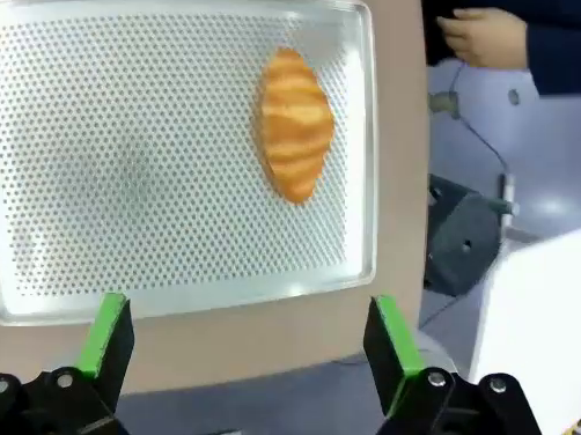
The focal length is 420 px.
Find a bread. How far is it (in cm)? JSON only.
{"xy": [295, 123], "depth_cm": 36.3}
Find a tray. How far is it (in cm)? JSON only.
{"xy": [110, 133], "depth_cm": 36.4}
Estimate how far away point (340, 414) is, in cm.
159.3
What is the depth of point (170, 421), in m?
1.39
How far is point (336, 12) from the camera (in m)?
0.41
